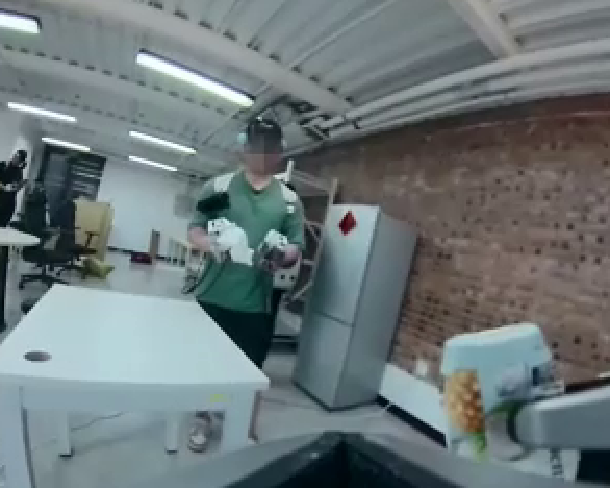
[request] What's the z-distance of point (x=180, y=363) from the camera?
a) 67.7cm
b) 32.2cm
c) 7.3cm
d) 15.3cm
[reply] a
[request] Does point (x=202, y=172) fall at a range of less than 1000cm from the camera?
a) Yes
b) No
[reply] a
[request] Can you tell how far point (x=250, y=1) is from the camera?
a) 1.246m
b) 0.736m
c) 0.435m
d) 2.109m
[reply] d
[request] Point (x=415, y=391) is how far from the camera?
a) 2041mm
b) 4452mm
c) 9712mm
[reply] a
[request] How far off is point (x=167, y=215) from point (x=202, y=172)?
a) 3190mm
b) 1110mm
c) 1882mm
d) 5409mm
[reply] b
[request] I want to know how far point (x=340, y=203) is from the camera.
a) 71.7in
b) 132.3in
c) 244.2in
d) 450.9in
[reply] b
